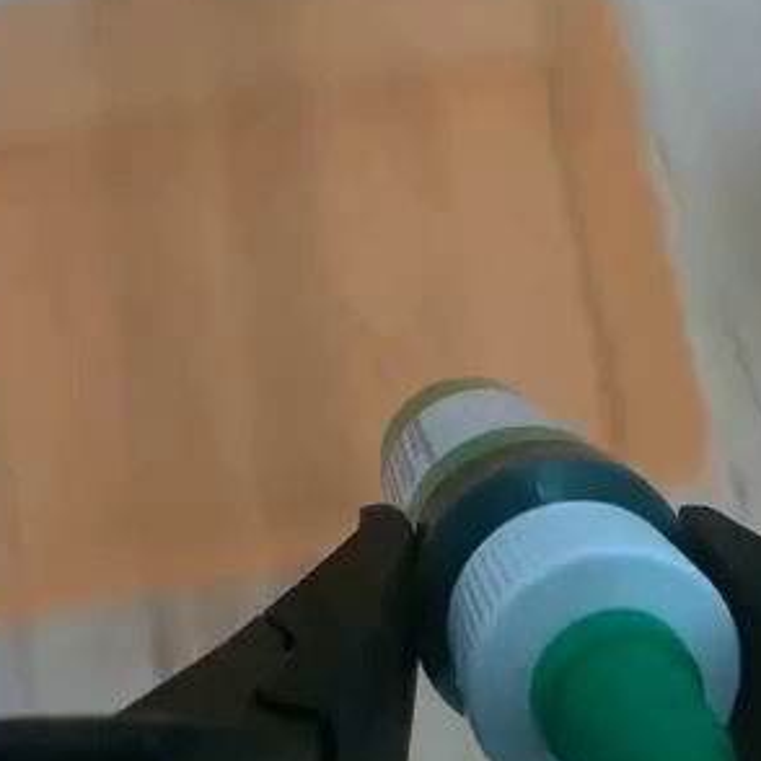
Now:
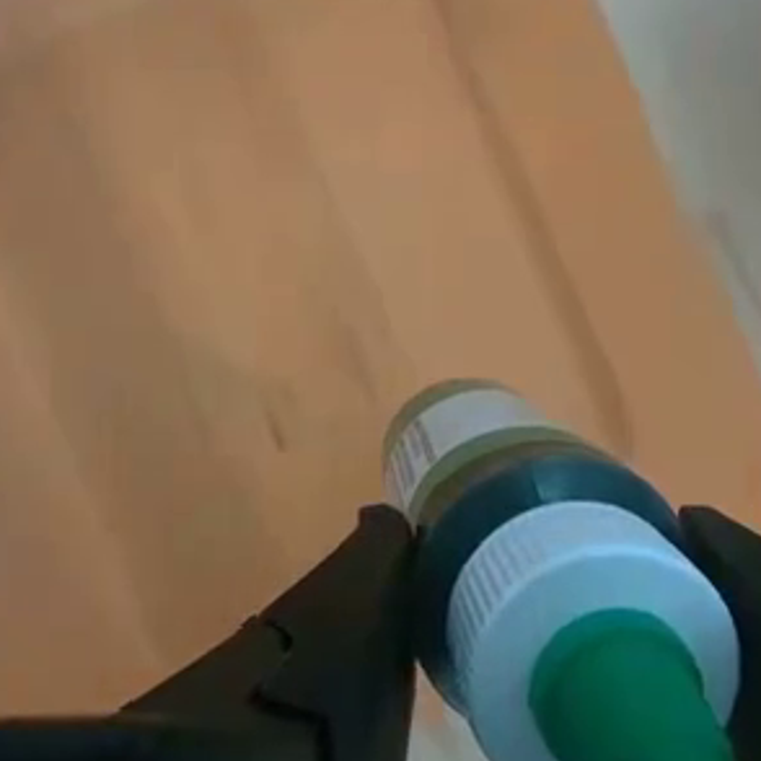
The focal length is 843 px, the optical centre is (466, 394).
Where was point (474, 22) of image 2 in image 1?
[574, 127]
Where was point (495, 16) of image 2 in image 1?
[589, 126]
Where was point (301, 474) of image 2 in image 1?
[382, 406]
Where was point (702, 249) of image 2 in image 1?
[706, 315]
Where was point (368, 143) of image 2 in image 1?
[482, 193]
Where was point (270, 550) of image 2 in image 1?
[348, 453]
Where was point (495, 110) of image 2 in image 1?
[575, 188]
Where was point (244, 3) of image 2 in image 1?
[421, 87]
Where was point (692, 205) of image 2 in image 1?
[705, 282]
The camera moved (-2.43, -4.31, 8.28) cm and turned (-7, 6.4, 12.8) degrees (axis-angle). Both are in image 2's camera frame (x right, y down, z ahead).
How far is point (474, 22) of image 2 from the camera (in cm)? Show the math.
Same point in image 1: (574, 127)
Lens distortion: small
Without the rotation = (574, 127) rotated by (7, -6.4, -12.8) degrees = (407, 3)
Shift in x = 407 - 474 = -67 px
Pixels from centre = 407 - 466 = -59 px
Depth = (focal length * move right - pixels from centre * move ahead) / shift = (843 * (-2.43) - (-59) * 8.28) / (-67) = (-2048.49 - (-488.52)) / (-67) = -1559.97 / (-67) = 23.3 cm
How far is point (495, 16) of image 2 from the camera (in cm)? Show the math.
Same point in image 1: (589, 126)
Lens distortion: small
Without the rotation = (589, 126) rotated by (7, -6.4, -12.8) degrees = (422, -1)
Shift in x = 422 - 495 = -73 px
Pixels from centre = 422 - 466 = -44 px
Depth = (focal length * move right - pixels from centre * move ahead) / shift = (843 * (-2.43) - (-44) * 8.28) / (-73) = (-2048.49 - (-364.32)) / (-73) = -1684.17 / (-73) = 23.1 cm
